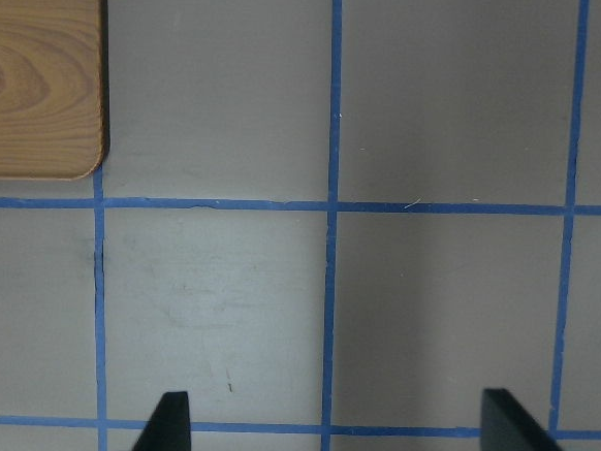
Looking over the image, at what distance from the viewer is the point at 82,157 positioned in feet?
1.59

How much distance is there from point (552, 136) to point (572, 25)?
4.35 inches

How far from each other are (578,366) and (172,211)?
0.45 metres

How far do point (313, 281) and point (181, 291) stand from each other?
139 millimetres

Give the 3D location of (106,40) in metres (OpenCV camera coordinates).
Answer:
(-0.195, -0.186, 0.479)

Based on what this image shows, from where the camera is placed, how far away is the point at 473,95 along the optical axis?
48.0 centimetres

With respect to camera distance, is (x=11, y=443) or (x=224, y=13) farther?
(x=11, y=443)

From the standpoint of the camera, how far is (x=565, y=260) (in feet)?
1.62

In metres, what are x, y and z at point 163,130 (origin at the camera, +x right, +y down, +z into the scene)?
(-0.139, -0.097, 0.486)

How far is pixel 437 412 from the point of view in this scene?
0.51m

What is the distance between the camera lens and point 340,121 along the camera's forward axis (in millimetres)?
484

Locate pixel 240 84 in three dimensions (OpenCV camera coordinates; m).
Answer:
(-0.061, -0.143, 0.481)

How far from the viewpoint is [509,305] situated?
49.7 centimetres

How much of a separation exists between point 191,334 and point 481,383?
310 millimetres

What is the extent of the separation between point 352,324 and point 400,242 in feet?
0.33

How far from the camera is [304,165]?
48.7 cm

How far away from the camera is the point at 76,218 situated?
1.621ft

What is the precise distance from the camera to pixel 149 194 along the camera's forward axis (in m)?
0.49

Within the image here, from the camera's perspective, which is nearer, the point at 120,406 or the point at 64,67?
the point at 64,67

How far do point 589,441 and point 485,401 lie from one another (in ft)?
1.57
